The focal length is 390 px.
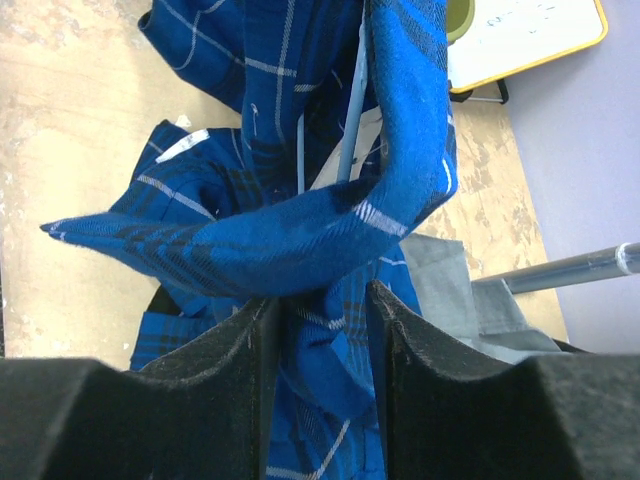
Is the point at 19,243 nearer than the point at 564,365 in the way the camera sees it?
No

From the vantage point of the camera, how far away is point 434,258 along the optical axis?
0.439m

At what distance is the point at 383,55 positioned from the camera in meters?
0.089

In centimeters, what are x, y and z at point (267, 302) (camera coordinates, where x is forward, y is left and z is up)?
(11.8, 1.8, -1.7)

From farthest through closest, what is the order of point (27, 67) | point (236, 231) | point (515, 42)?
1. point (515, 42)
2. point (27, 67)
3. point (236, 231)

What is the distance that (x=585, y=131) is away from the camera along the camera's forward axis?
55.5cm

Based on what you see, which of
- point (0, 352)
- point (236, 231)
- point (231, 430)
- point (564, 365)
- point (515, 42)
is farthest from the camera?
point (515, 42)

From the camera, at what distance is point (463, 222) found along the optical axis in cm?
57.4

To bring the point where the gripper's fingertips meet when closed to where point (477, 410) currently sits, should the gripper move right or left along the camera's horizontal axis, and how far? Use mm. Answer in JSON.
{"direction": "right", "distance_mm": 20}

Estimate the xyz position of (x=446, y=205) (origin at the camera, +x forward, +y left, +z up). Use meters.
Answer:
(0.568, -0.173, 0.058)

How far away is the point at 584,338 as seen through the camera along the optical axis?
1.917 ft

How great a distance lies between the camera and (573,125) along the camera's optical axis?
22.41 inches

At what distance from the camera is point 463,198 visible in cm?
58.4

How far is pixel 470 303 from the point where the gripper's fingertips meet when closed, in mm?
319

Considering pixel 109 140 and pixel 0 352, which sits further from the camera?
pixel 109 140

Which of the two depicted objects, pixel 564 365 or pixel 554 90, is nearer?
pixel 564 365

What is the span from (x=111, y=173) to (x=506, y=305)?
1.421ft

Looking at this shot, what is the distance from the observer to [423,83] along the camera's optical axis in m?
0.092

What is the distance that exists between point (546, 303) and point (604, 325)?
79 millimetres

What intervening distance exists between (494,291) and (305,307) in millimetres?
330

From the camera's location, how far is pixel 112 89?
1.414ft

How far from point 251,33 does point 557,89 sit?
1.881 feet

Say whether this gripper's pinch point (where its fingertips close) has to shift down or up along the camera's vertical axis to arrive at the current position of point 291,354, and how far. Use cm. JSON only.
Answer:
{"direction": "down", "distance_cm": 2.1}

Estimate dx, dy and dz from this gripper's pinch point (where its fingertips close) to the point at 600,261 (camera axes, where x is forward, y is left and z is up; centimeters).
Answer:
(15.3, -21.5, 0.3)

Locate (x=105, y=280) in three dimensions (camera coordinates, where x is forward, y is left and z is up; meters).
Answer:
(0.390, 0.221, -0.035)

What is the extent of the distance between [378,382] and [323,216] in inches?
2.01

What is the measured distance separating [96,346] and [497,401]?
419mm
